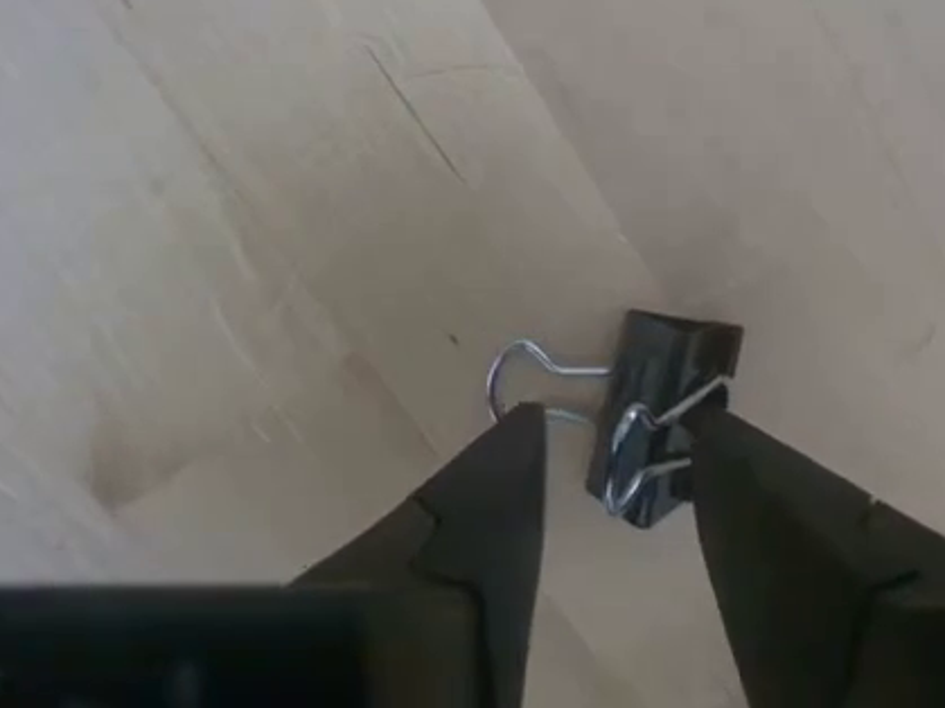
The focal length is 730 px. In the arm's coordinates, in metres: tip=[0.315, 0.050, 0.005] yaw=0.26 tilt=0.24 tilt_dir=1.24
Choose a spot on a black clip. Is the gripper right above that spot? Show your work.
Black clip: pixel (657, 420)
Spot straight below the gripper: (610, 424)
Error right in the picture: about 0.008 m
Error up in the picture: about 0.001 m
Picture right, in the arm's axes = (cos(yaw), sin(yaw)) = (cos(0.26), sin(0.26)) = (0.966, 0.257)
Picture up, in the arm's axes = (-sin(yaw), cos(yaw)) = (-0.257, 0.966)
Move = error right * picture right + error up * picture up = 0.008 * (0.966, 0.257) + 0.001 * (-0.257, 0.966) = (0.007, 0.003) m
Target = tip + move = (0.315, 0.050) + (0.007, 0.003) = (0.322, 0.053) m
Distance to move = sqrt(0.007^2 + 0.003^2) = 0.008 m
Lined up (within 0.02 m)? 0.008 < 0.02, so yes
